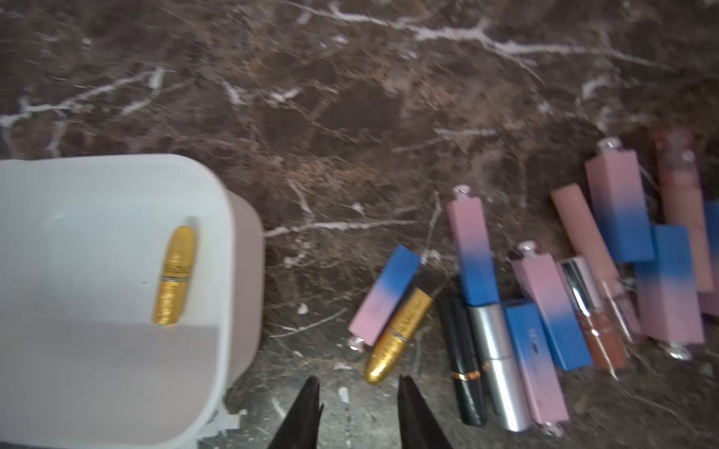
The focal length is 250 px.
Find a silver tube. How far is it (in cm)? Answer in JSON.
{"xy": [495, 358], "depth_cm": 16.7}
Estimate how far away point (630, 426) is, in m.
0.172
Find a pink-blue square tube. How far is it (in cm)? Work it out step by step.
Location: (382, 296)
Opposite edges: (359, 338), (411, 251)
Apparent size = √((411 - 359)² + (338 - 251)²) = 101 px
True size ≈ 6.9 cm
Distance = focal length × true size / apparent size = 250 × 6.9 / 101 = 17.1 cm
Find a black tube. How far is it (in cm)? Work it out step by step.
Location: (465, 365)
Opposite edges: (449, 363), (477, 358)
Apparent size = √((477 - 449)² + (363 - 358)²) = 28 px
True size ≈ 1.9 cm
Distance = focal length × true size / apparent size = 250 × 1.9 / 28 = 17.0 cm
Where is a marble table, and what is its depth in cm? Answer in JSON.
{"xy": [351, 116], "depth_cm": 21.9}
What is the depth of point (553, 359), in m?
0.168
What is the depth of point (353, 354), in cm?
19.8
